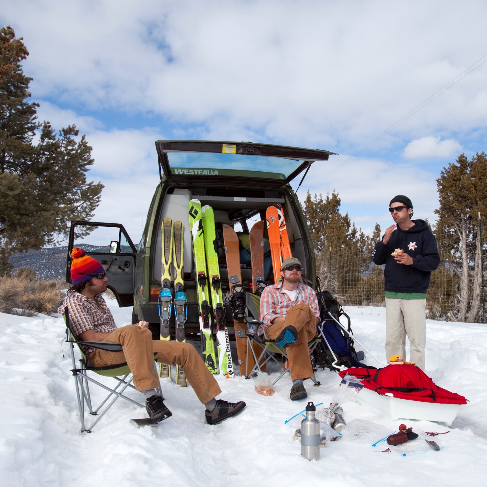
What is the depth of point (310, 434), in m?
1.96
